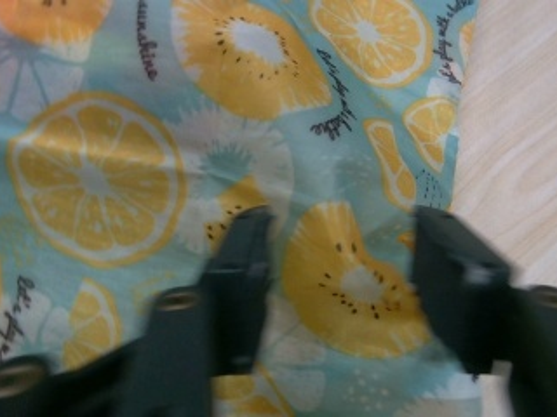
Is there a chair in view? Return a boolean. false
Find the distance between the teal cloth at pixel column 159, row 148 and the camera. about 144 mm
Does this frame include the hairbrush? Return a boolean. false
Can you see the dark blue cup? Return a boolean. false
